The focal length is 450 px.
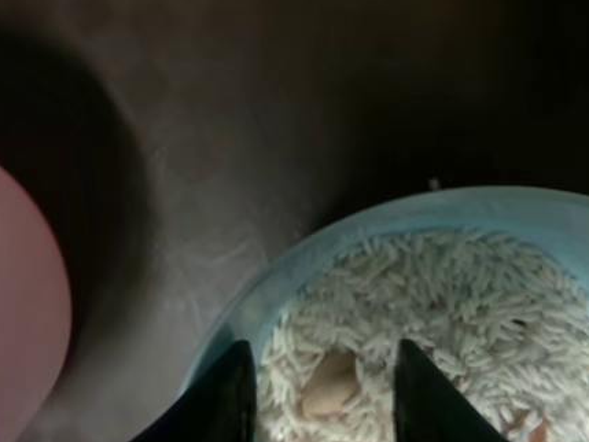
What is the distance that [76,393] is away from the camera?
14.5 cm

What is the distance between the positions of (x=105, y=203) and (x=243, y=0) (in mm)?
70

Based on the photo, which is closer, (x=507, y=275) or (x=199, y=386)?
(x=199, y=386)

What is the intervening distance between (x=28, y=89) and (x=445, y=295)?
13.1cm

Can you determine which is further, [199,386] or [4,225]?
[4,225]

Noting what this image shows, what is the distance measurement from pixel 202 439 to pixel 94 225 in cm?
8.7

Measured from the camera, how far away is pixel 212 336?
5.16 inches

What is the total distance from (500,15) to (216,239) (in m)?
0.096

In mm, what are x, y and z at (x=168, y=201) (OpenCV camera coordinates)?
(-36, -6, 130)

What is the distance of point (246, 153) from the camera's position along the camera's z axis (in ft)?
0.407

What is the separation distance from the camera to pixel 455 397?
0.071m

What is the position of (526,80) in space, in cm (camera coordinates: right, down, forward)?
(5.9, -3.6, 11.0)

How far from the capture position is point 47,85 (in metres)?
0.130

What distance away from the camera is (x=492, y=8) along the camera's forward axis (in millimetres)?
108

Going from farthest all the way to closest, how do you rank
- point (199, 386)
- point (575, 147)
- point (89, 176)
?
point (89, 176)
point (575, 147)
point (199, 386)

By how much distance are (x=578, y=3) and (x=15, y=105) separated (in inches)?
6.10

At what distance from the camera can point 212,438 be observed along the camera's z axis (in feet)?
0.238

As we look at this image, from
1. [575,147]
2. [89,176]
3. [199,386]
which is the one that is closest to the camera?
[199,386]

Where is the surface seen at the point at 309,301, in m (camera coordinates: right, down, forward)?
(0.004, 0.022, 0.124)

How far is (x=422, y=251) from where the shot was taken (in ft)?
0.383

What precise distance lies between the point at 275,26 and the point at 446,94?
0.048 meters

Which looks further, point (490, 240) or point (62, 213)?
point (62, 213)

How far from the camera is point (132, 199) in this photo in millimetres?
132
